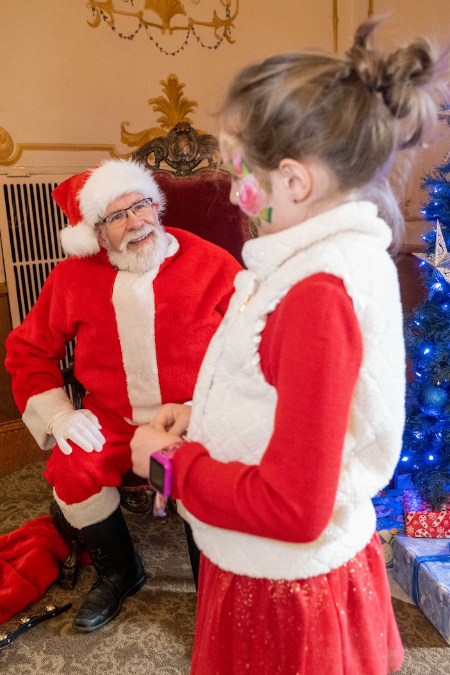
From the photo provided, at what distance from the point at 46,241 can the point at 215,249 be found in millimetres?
1239

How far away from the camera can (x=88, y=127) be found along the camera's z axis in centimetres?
302

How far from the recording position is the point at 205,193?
95.4 inches

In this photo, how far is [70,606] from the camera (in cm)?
201

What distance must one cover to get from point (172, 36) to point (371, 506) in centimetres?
297

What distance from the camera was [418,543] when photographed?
2.01 m

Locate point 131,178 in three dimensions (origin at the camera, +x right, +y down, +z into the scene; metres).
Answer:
(-0.33, -0.55, 2.06)

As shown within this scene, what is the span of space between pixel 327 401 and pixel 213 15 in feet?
10.5

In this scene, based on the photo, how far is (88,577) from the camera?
218cm

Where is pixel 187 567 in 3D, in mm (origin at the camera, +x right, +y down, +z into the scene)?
(-142, 874, 2231)

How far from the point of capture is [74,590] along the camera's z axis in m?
2.11

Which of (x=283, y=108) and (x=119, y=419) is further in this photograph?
(x=119, y=419)

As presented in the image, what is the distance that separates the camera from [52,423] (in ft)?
6.39

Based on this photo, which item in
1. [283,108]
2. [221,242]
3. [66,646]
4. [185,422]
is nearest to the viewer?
[283,108]

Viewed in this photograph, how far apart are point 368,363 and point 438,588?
1.38 meters

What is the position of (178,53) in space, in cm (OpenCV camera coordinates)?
(-25, -153, 318)

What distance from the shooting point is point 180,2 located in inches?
123

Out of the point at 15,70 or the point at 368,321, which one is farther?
the point at 15,70

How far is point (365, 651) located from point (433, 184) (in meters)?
1.57

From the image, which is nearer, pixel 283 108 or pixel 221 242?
pixel 283 108

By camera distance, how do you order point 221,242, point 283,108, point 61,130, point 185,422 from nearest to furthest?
point 283,108 < point 185,422 < point 221,242 < point 61,130

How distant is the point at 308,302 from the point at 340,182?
186 millimetres

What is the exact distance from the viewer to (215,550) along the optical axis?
854 millimetres
